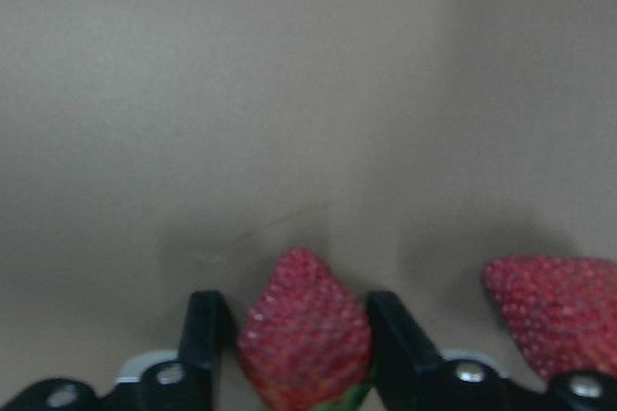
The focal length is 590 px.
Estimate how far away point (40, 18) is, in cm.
12.9
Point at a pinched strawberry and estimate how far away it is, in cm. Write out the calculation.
Position in the image: (305, 331)
Endpoints: (239, 335), (371, 335)
Size in the image = 371 - 239 = 132 px
Real size ~ 2.9 cm
Distance from the camera = focal length * real size / size in the image = 590 * 2.9 / 132 = 13.0 cm
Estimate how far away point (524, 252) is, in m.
0.142
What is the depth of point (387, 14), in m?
0.127
